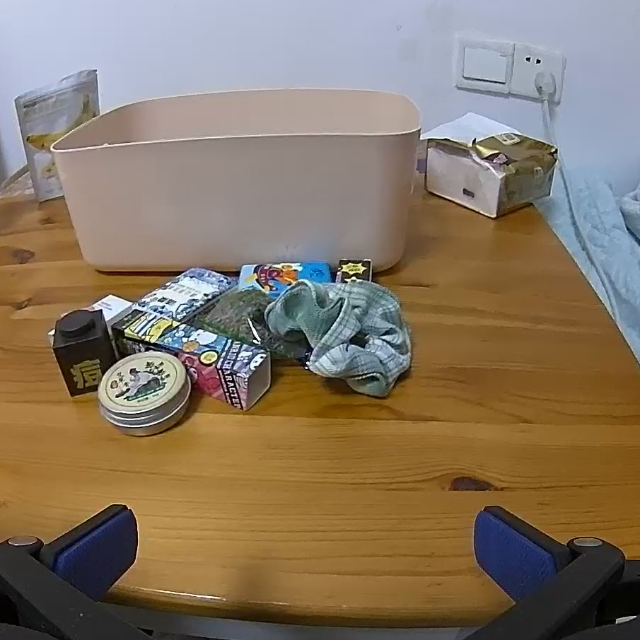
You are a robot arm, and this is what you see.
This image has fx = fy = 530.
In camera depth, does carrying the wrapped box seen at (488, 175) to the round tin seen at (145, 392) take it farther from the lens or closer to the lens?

Closer.

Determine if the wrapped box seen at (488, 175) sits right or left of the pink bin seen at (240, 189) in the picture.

Right.

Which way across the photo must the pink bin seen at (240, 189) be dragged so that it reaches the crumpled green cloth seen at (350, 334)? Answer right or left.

Right.

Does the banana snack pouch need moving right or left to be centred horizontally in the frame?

Right.

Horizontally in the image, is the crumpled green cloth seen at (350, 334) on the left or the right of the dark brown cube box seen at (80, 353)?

Right.

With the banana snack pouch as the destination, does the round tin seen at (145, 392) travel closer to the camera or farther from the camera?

Farther.

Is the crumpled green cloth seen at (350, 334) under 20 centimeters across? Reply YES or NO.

YES.

